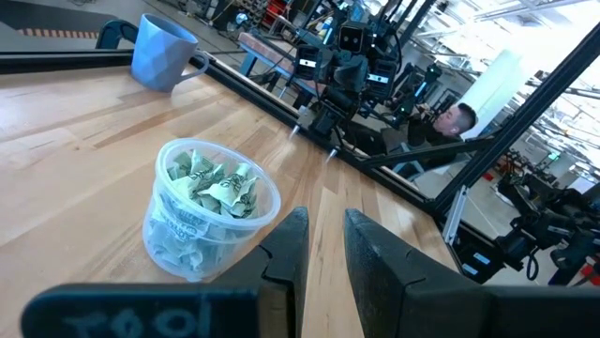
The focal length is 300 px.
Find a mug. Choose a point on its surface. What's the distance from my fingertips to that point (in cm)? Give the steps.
Where the fingertips would meet: pixel (330, 225), depth ≈ 11.0 cm
Mug: pixel (165, 42), depth ≈ 46.8 cm
Ahead = object depth − fingertip depth = 46.8 − 11.0 = 35.8 cm
Right of the fingertips ≈ -22.2 cm
Down from the fingertips ≈ -22.0 cm
Distance = √(ahead² + right² + down²) = √(35.8² + (-22.2)² + (-22.0)²) = 47.5 cm
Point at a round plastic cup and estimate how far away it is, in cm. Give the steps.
Pixel: (194, 238)
Edge pixels: (156, 163), (239, 246)
Apparent size = √((239 − 156)² + (246 − 163)²) = 117 px
True size ≈ 8.7 cm
Distance from the camera = focal length × true size ÷ apparent size = 300 × 8.7 ÷ 117 = 22.3 cm
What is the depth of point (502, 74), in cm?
305.8
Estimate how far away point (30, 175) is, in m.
0.257
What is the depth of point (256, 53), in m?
1.739
